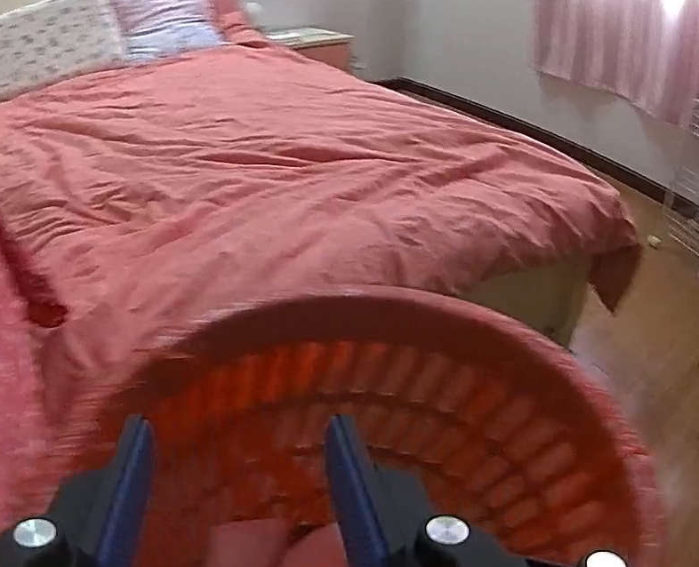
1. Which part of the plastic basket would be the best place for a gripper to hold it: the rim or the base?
Rim
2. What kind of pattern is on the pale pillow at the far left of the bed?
Floral
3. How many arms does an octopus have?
Eight arms
4. How far is the round red plastic basket at [582, 428] from where the picture was taken? Spell it out.
Twenty-five centimetres.
5. What is the direct line distance between pixel [64, 34] and the round red plastic basket at [582, 428]? Spell it out.
Two hundred twenty-four centimetres.
6. is pixel [64, 34] more distant from the lens than pixel [430, 234]
(yes/no)
Yes.
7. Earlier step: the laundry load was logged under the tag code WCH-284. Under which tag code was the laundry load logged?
The laundry load was logged under the tag code WCH-284.
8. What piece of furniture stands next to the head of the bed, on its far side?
A small bedside table stands next to the head of the bed.
